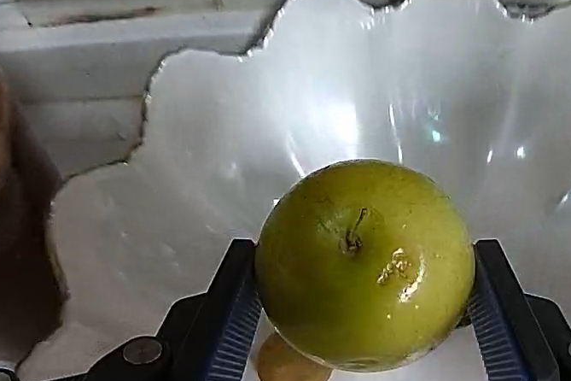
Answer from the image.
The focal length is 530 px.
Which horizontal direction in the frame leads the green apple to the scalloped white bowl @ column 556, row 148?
Right.
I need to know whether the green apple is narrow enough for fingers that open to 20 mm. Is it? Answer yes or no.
No.
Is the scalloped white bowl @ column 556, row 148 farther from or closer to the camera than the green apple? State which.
Farther.
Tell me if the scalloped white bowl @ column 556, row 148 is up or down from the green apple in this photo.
Up.
